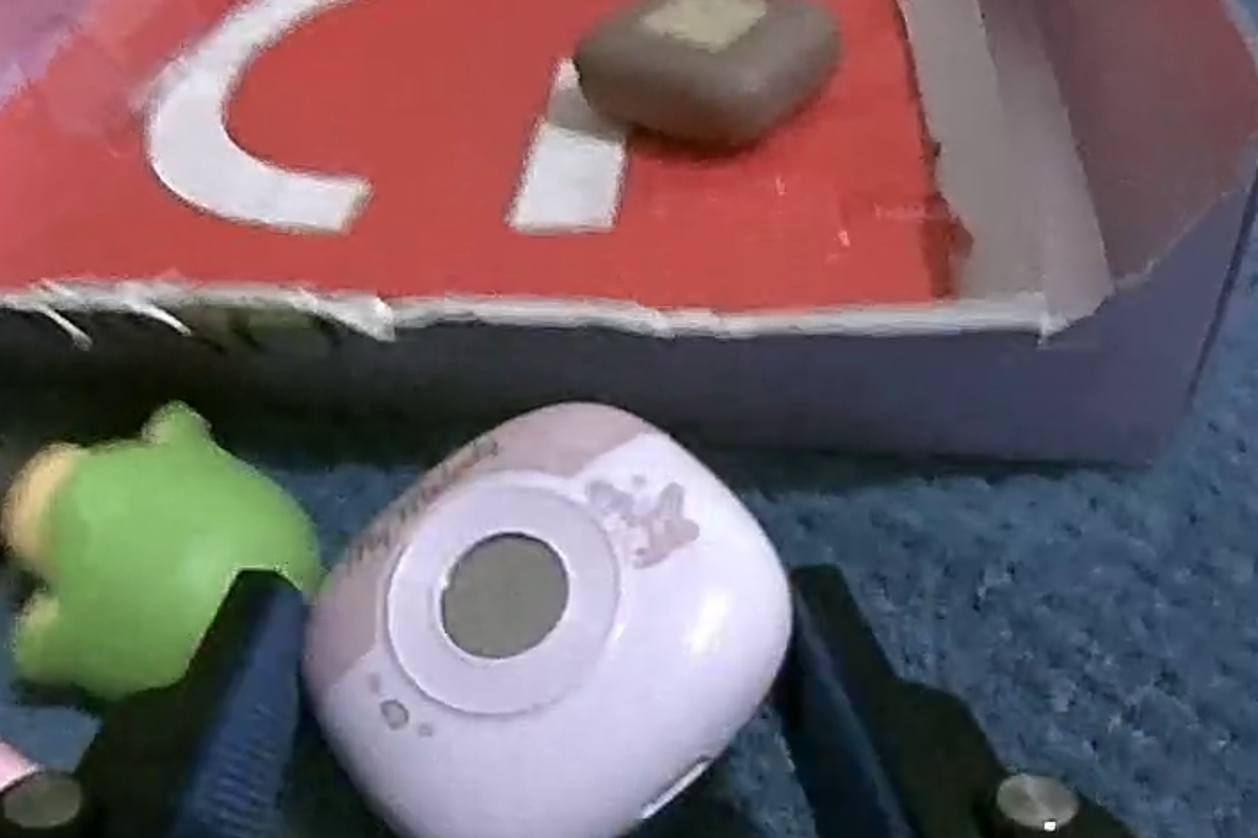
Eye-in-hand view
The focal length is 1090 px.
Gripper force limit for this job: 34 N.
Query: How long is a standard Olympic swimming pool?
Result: 50 metres
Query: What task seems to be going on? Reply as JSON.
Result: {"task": "gripping a pale lilac rounded object, possibly to move it into the box"}
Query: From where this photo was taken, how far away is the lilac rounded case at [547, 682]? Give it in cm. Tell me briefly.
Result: The depth is 10.0 centimetres.
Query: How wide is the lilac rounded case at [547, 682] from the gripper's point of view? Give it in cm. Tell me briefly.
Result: Approximately 4.9 centimetres.
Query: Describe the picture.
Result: A black gripper is around a pale lilac rounded object with a grey circle on it, beside a green toy and a box with a red inside that holds a brownish-grey object.
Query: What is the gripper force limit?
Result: The gripper force limit is 34 N.
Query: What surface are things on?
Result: They are on a blue carpet.
